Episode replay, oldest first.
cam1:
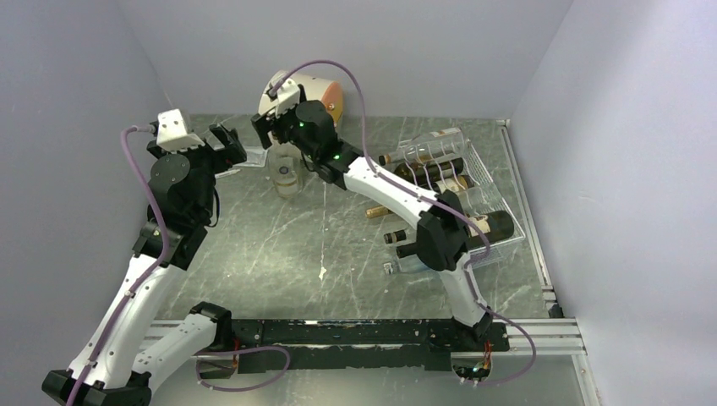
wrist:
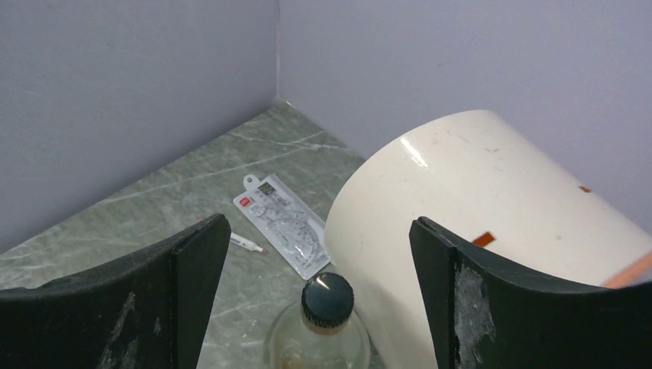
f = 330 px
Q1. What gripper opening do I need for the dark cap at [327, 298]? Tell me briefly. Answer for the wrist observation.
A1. Something like 1.1 inches.

